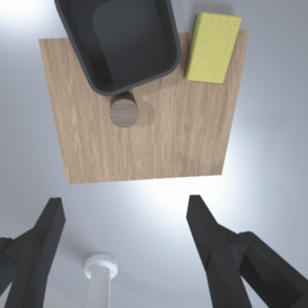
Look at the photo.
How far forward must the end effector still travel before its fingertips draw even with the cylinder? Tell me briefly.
It's 8.0 inches.
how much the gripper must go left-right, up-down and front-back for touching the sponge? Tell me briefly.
About 5.4 inches right, 3.4 inches up and 10.0 inches forward.
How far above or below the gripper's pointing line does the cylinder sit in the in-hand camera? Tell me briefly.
Roughly 0.1 inches up.
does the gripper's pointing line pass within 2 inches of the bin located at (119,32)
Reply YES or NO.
NO
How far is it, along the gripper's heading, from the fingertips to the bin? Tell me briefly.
10.7 inches more.
